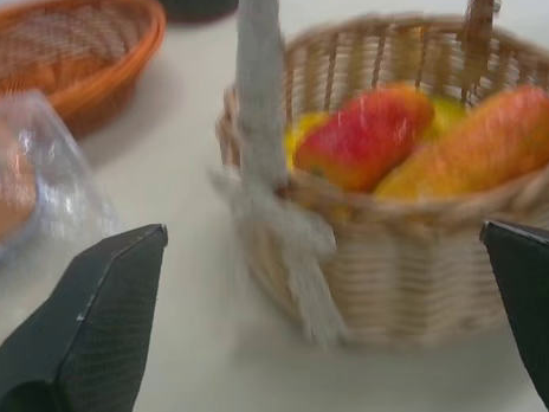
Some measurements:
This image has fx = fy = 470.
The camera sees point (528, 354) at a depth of 8.5 cm.
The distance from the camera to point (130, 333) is 7.7 cm.
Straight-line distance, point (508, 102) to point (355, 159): 8.3 cm.
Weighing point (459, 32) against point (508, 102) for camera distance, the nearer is point (508, 102).
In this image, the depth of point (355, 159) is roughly 23.5 cm.
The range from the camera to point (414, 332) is 21.7 cm.
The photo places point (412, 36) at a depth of 31.0 cm.
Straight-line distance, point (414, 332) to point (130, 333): 17.0 cm.
